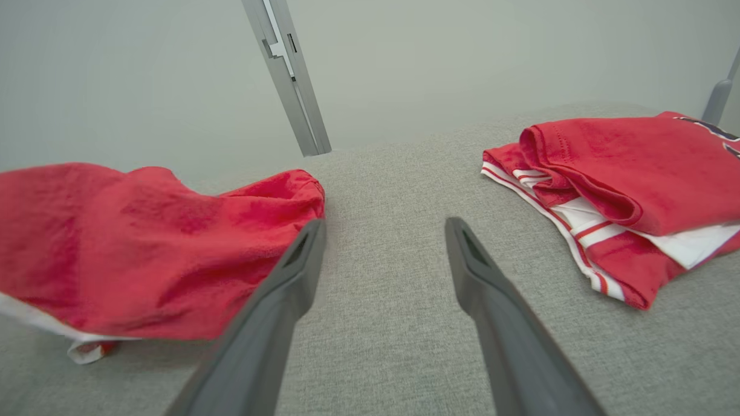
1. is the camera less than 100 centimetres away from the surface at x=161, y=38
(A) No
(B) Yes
B
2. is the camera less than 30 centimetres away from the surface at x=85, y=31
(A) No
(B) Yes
A
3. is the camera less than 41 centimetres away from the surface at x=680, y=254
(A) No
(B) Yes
B
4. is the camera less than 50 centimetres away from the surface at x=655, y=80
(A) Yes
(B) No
B
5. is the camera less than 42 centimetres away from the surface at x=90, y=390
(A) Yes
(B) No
A
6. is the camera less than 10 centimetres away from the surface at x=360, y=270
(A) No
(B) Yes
A
